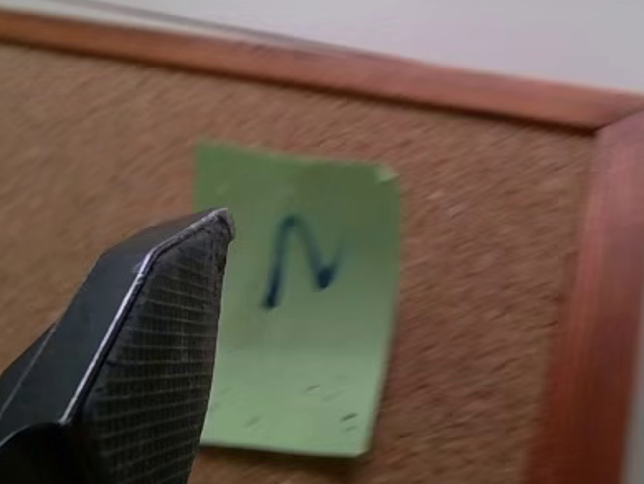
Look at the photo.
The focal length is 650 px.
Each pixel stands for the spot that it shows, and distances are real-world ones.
The vector from the spot at x=355, y=473 to the spot at x=638, y=377 has a length of 0.063 m.
The range from the camera to the spot at x=116, y=294 is 0.073 m.
The image puts the spot at x=355, y=473 at a depth of 0.135 m.
The distance between the lens and the spot at x=127, y=288 is 0.074 m.
The actual distance between the spot at x=121, y=88 and the spot at x=116, y=294 is close to 0.175 m.
Measured from the camera, the spot at x=121, y=88 is 0.231 m away.
